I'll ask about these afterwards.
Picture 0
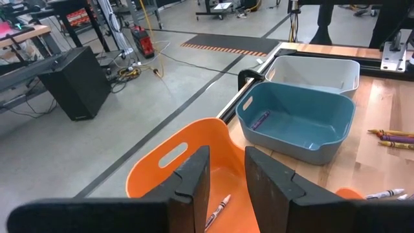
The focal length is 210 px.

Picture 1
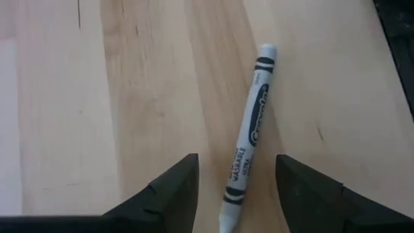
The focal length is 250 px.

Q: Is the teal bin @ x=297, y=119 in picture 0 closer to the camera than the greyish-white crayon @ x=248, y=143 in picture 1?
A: No.
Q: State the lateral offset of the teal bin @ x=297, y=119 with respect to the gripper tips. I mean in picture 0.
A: 19.6 cm to the right.
